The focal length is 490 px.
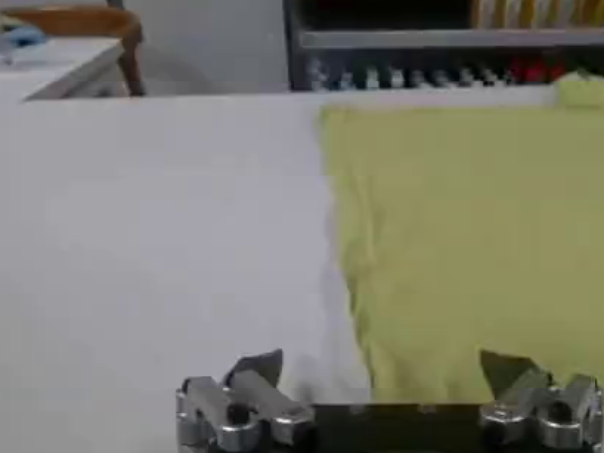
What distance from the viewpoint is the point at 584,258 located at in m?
0.31

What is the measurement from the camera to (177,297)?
0.30 meters

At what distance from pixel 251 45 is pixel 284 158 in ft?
4.97

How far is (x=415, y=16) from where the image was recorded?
1292mm

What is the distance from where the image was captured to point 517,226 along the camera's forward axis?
1.129ft

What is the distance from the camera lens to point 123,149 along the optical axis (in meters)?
0.51

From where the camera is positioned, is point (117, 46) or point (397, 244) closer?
point (397, 244)

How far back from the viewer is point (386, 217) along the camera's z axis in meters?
0.37

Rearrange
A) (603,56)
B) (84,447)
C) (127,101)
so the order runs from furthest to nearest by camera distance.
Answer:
(603,56), (127,101), (84,447)

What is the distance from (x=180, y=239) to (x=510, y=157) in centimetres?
30.5

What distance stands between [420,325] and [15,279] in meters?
0.26

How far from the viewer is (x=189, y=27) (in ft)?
6.03

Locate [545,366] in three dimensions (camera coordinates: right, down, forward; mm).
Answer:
(123, 71, 232)

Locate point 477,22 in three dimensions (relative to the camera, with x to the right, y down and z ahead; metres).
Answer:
(0.470, -0.544, 1.268)

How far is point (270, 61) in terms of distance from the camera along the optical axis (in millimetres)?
1877

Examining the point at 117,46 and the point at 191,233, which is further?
the point at 117,46

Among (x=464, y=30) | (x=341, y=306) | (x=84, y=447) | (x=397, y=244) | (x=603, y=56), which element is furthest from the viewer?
(x=603, y=56)

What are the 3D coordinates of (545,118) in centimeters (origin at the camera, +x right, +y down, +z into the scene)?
(27.4, -12.2, 52.4)

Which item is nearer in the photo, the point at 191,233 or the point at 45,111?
the point at 191,233

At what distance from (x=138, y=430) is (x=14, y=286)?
0.16 metres

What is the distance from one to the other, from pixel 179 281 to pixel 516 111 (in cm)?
43.3

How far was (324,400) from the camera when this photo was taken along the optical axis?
0.23 meters

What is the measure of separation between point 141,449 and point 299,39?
1203mm
